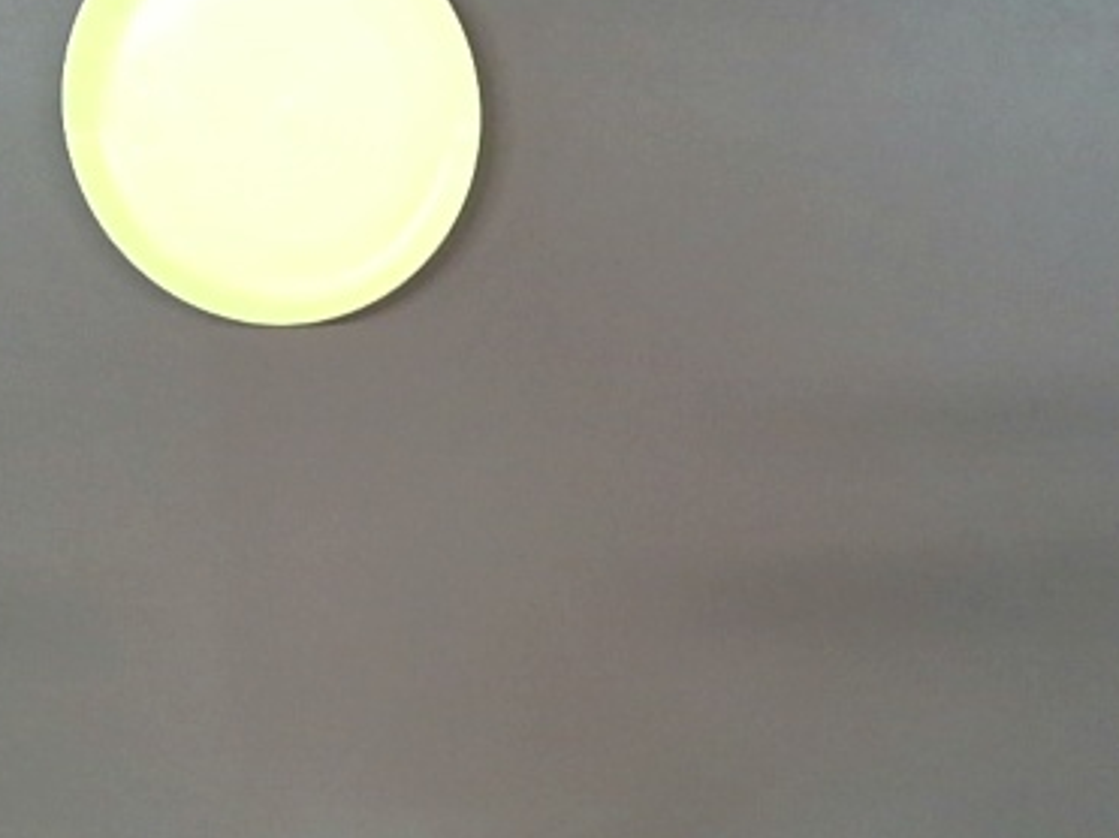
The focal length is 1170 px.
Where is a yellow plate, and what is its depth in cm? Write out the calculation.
Location: (266, 61)
Edges: (64, 108), (478, 108)
Span in the image = 478 - 64 = 414 px
Actual span ~ 18.3 cm
Distance = focal length * actual span / span in the image = 1170 * 18.3 / 414 = 51.7 cm
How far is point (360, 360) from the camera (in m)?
0.564
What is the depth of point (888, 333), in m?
0.564
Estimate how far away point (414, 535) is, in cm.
58.9
